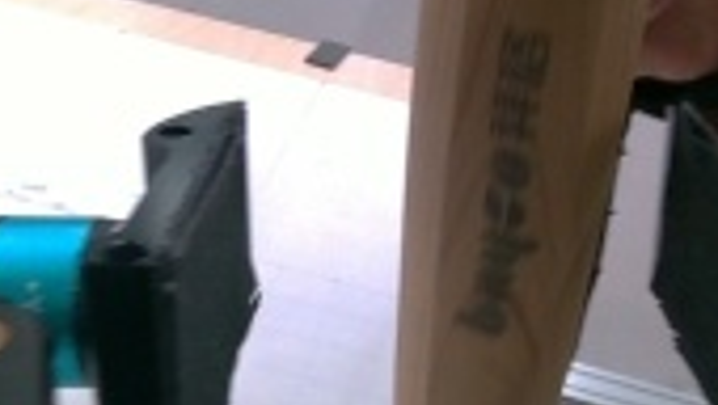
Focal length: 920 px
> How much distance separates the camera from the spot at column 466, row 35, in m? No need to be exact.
The camera is 0.12m from the spot at column 466, row 35.
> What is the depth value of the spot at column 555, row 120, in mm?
The spot at column 555, row 120 sits about 119mm away.
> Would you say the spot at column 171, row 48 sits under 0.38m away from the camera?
no
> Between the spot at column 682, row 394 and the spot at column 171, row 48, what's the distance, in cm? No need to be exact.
Straight line: 34cm.
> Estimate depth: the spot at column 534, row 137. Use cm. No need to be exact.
I'd say 12cm.
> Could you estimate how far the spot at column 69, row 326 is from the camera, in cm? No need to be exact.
I'd say 8cm.
